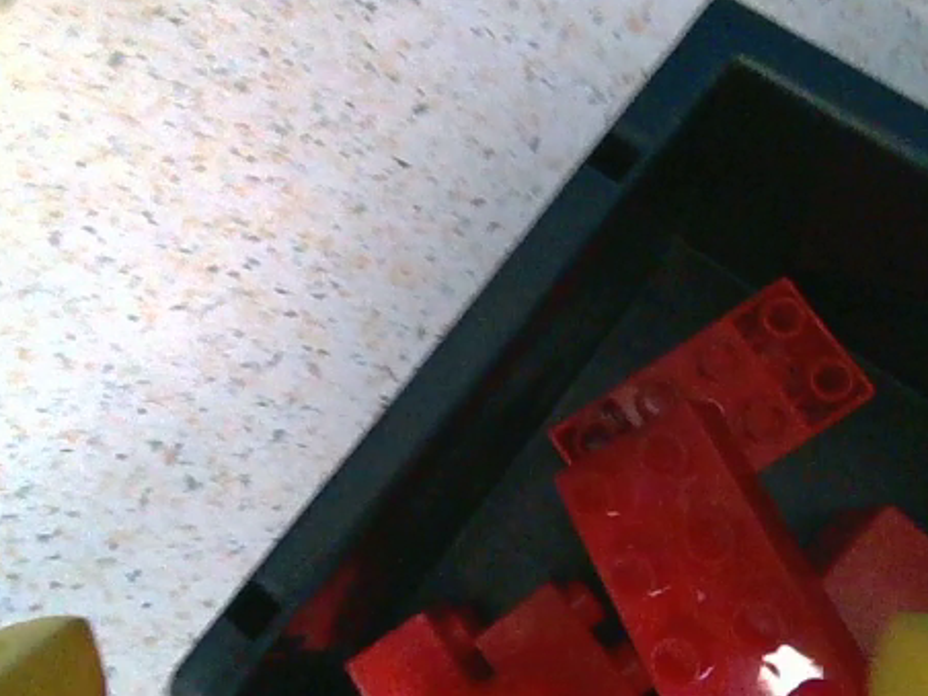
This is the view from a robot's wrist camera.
<question>Of the two upright gridlines in a rule-of-thirds overlay, which one, left or right, is more distant from the red legos?
1: right 2: left</question>
<answer>2</answer>
<question>Cutting the print down the middle and keeping only the right piece, would you still have most of the red legos?
1: yes 2: no</question>
<answer>1</answer>
